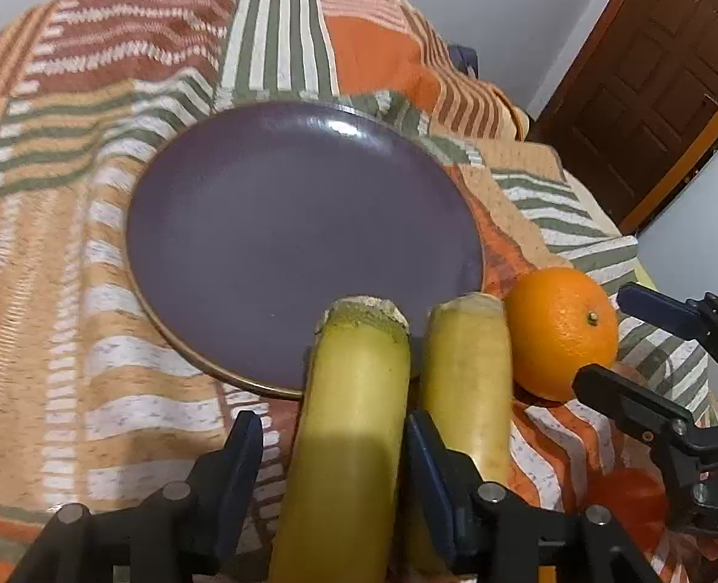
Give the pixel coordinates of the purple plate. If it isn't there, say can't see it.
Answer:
x=299, y=226
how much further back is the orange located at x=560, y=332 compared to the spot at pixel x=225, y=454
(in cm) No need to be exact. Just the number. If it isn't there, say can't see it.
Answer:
6
